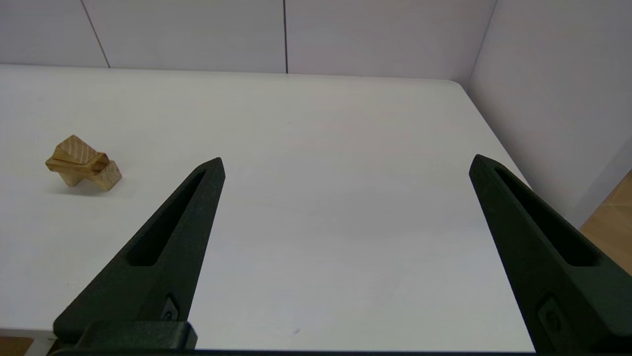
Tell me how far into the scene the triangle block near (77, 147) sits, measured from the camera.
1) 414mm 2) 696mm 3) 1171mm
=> 1)
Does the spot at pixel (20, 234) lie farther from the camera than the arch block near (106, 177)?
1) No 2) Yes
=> 1)
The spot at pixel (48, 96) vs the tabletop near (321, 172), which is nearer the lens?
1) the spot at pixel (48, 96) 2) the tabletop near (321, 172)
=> 2)
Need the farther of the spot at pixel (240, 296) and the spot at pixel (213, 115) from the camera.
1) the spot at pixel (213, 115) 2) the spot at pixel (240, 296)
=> 1)
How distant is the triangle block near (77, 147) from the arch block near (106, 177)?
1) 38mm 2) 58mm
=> 2)
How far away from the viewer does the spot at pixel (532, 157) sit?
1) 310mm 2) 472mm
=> 2)
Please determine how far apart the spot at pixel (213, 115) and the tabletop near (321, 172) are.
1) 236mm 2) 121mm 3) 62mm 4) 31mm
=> 1)
